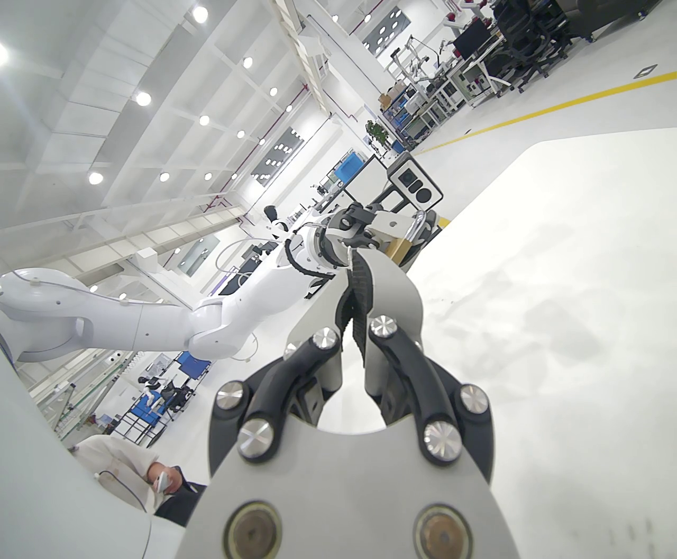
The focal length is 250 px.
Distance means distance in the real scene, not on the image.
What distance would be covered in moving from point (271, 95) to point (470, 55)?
4019 mm

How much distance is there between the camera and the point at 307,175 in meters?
6.268

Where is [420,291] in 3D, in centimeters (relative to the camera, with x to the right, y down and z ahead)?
(15.4, 4.5, 48.6)

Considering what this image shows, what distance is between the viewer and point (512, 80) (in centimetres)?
356.2

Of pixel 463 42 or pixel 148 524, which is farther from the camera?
pixel 463 42

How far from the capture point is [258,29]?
3734mm

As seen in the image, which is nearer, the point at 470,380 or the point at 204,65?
the point at 470,380

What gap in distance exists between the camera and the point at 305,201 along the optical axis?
248.86 inches

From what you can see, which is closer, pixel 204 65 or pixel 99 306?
pixel 99 306

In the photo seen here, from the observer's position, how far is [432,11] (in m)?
5.021

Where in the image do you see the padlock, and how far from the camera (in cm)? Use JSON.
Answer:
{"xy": [401, 248], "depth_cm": 24.2}

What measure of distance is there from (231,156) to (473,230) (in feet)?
21.838

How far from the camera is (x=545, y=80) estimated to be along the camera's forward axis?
2.798 metres

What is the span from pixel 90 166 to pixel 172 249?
2.651 m

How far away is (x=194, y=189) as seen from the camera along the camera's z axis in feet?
18.665

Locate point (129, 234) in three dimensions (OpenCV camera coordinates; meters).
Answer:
(-4.254, -0.681, 4.797)

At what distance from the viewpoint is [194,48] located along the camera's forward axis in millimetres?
3001

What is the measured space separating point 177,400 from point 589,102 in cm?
698.5
